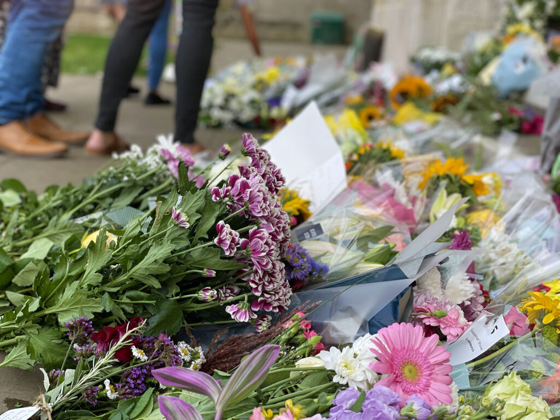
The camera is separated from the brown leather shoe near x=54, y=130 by 2.75 m.
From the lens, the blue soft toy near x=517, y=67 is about 3.12 m away.
